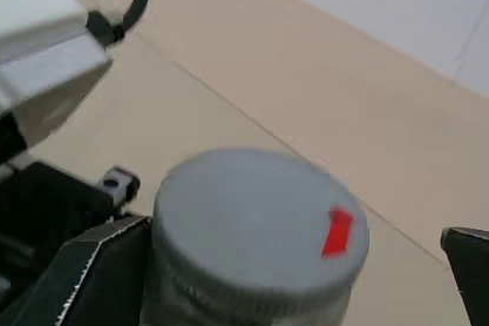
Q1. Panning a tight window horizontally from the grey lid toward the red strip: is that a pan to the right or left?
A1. Right.

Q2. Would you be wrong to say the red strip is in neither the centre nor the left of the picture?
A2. No.

